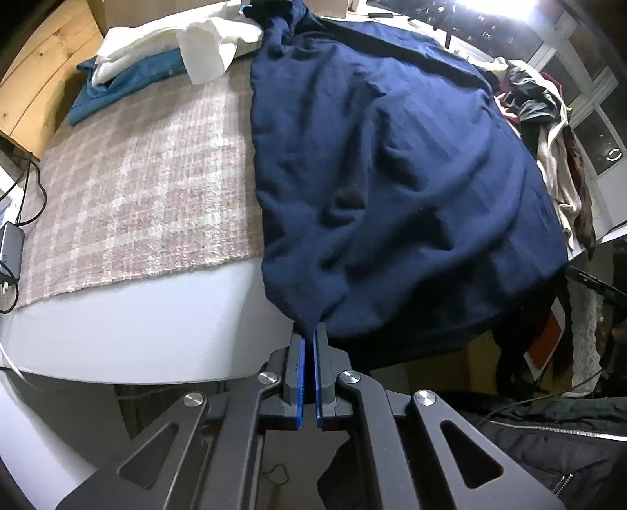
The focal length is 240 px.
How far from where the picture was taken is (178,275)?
179 millimetres

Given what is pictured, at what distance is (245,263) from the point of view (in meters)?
0.186

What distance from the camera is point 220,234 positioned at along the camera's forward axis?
0.189 m

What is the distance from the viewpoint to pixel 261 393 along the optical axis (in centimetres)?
6.6

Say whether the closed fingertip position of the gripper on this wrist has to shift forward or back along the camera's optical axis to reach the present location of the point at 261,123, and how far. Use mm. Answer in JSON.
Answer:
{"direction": "forward", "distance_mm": 50}

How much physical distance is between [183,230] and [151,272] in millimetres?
47

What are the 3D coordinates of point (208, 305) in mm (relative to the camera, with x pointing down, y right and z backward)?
(33, -81, -176)

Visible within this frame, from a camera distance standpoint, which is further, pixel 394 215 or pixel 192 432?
pixel 394 215

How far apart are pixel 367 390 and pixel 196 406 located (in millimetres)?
53

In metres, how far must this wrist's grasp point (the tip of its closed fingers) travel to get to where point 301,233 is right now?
0.055

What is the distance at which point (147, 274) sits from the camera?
17.5cm

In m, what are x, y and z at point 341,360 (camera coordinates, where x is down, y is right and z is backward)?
(0.038, 0.012, -0.088)

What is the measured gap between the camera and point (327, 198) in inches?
6.08

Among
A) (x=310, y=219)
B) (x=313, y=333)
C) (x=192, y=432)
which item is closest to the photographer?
(x=192, y=432)

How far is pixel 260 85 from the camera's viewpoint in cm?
19.7

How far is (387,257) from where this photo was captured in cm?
14.0

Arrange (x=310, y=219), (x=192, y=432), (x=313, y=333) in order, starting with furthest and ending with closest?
(x=310, y=219) → (x=313, y=333) → (x=192, y=432)

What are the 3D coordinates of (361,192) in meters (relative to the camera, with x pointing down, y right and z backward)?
(-0.045, 0.032, -0.146)

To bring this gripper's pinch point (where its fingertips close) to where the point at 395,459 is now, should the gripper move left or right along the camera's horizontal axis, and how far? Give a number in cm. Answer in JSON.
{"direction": "right", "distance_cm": 1.9}

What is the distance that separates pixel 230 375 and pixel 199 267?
89 millimetres

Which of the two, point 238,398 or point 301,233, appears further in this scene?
point 301,233

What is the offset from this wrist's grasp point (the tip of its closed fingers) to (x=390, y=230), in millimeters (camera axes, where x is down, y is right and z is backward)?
(-55, 49, -10)

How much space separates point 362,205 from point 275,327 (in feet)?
0.353

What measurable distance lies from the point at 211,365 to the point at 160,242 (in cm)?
11.5

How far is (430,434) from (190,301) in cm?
18.3

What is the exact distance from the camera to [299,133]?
0.562 ft
